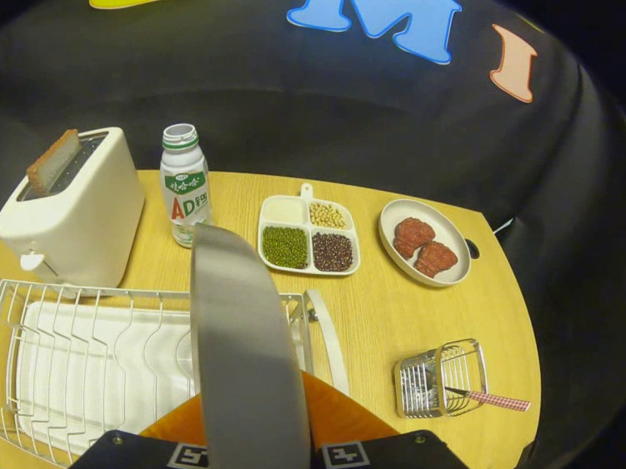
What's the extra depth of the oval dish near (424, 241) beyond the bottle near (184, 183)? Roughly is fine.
The oval dish near (424, 241) sits deeper in the scene than the bottle near (184, 183), by 21 centimeters.
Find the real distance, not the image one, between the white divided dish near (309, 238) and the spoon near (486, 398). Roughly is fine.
Going straight from the white divided dish near (309, 238) to the spoon near (486, 398) covers 36 centimeters.
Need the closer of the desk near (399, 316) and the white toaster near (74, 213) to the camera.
For the desk near (399, 316) versus the white toaster near (74, 213), closer to the camera is the white toaster.
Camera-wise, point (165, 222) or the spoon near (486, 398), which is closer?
Of the spoon near (486, 398) and point (165, 222), the one nearer the lens is the spoon near (486, 398).
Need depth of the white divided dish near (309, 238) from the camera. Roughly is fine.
The distance between the lens and the white divided dish near (309, 238) is 42 centimeters.
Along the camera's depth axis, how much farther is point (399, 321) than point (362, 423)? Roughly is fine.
Behind point (362, 423), at a greater camera distance, sits point (399, 321), by 30 centimeters.
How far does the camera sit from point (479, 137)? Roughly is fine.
The image puts point (479, 137) at a depth of 58 centimeters.
